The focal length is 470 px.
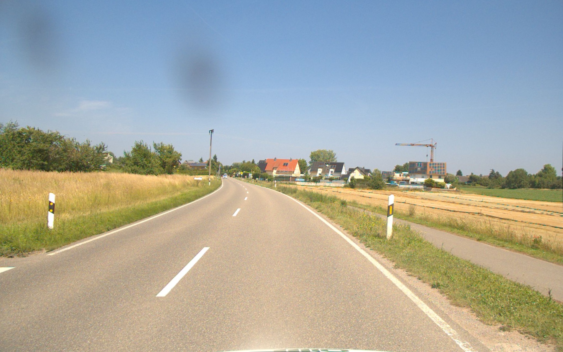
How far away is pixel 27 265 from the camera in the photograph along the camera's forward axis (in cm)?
833

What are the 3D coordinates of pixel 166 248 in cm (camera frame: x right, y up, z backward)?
(-258, -153, -1017)

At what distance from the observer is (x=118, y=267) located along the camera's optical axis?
7.90 m

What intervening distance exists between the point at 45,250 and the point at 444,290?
8.10m

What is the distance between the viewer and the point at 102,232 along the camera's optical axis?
1267 centimetres

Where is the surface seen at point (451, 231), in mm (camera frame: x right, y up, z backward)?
(6250, -2102, -17923)

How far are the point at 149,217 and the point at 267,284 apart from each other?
11.7 m

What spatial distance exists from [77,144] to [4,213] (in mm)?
40080

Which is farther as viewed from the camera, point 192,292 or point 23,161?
point 23,161

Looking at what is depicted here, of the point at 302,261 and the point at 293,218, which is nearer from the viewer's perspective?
the point at 302,261

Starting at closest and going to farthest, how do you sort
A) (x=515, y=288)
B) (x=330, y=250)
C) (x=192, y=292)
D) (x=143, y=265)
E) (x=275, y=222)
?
(x=192, y=292)
(x=515, y=288)
(x=143, y=265)
(x=330, y=250)
(x=275, y=222)

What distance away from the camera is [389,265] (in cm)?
825

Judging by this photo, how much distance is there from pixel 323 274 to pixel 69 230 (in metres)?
7.89

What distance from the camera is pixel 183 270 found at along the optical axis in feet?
25.7

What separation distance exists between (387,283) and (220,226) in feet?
27.8

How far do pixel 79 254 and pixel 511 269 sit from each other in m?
8.71

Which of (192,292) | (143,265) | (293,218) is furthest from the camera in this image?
(293,218)

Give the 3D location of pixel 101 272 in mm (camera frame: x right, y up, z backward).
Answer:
(-2951, -1521, -7583)

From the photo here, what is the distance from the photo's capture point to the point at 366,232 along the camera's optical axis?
38.6 feet

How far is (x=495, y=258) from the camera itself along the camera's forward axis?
11158mm

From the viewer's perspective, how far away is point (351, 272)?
7627 millimetres

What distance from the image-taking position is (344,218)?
15.8m

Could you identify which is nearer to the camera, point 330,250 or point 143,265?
point 143,265
